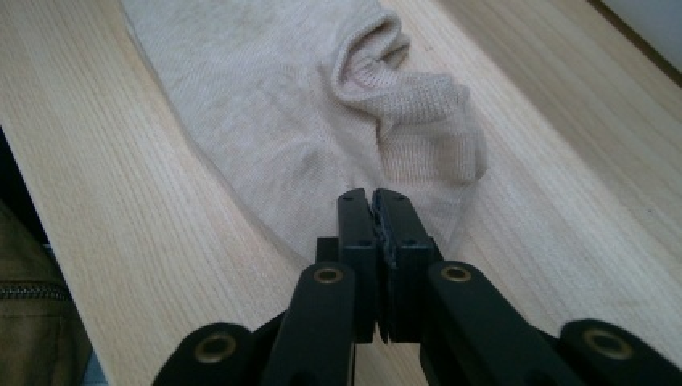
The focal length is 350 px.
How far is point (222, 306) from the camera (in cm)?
11.8
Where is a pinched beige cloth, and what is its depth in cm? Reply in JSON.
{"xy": [316, 124], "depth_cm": 13.1}
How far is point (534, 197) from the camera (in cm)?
11.9
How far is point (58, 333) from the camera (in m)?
0.177
